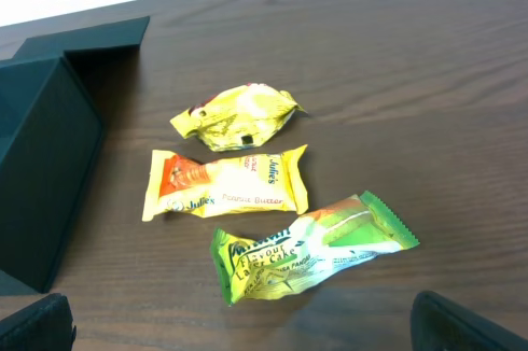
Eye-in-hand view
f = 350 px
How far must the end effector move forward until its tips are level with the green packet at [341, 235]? 10.8 cm
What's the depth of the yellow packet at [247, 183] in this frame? 25.2 cm
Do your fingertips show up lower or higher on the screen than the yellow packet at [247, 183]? Lower
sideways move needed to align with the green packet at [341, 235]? Right 6.2 cm
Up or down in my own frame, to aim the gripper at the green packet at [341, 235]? Down
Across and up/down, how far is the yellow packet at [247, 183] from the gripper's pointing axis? Right 0.7 cm / down 2.8 cm
